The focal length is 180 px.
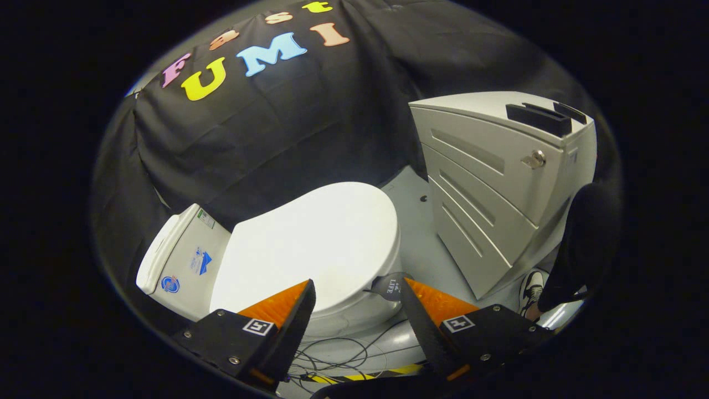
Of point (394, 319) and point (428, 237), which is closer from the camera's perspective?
point (394, 319)

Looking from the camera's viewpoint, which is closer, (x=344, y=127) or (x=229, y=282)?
(x=229, y=282)

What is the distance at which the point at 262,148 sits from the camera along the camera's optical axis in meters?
0.819

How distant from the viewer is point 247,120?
0.711 m

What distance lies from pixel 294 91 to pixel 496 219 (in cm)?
102.8

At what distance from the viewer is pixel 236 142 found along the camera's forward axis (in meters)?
0.744

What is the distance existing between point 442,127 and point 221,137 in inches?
40.02

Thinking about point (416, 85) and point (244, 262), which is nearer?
point (244, 262)

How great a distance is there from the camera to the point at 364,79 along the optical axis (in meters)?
0.800

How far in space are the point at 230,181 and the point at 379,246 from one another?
0.992 meters

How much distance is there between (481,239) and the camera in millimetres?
320

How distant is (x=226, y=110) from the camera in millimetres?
626

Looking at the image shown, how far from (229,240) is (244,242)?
0.305 ft

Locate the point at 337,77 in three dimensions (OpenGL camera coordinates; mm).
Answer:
(-121, 811, -746)

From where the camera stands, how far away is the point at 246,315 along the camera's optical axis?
0.255 feet

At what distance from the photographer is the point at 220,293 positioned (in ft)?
0.882

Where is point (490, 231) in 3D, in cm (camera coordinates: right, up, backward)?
(24.5, -5.3, -27.4)

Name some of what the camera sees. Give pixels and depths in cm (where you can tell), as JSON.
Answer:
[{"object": "gray drawer cabinet", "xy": [487, 188], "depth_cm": 24.4}, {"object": "tank", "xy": [180, 252]}, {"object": "floor", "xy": [412, 232], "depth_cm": 71.7}, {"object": "toilet", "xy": [354, 316]}]
